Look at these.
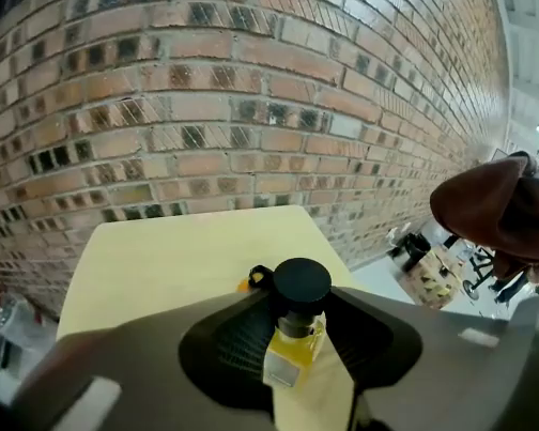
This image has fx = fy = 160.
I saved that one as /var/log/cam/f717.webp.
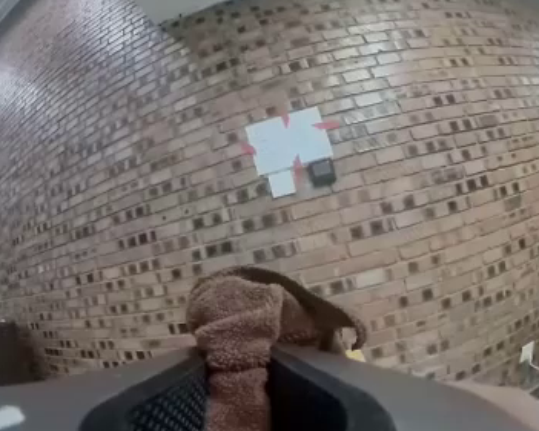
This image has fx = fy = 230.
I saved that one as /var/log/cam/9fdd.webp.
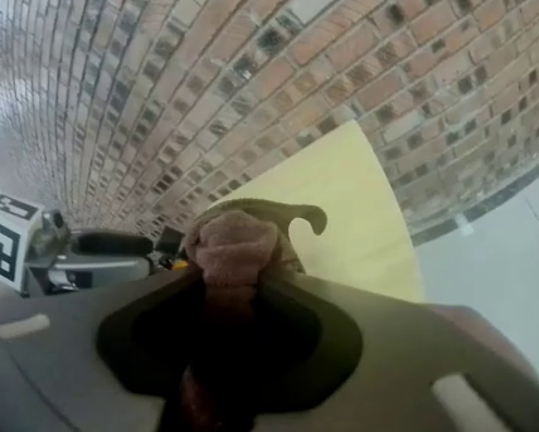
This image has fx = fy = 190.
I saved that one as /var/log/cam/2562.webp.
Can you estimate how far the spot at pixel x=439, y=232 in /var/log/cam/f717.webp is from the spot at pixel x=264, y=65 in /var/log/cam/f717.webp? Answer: 1910 mm
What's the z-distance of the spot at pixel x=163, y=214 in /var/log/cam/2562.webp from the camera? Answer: 888 mm
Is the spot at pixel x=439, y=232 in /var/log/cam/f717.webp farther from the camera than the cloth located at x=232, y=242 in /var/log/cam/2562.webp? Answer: Yep
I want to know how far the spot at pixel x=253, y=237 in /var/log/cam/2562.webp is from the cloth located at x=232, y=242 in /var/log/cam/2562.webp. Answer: 11 mm
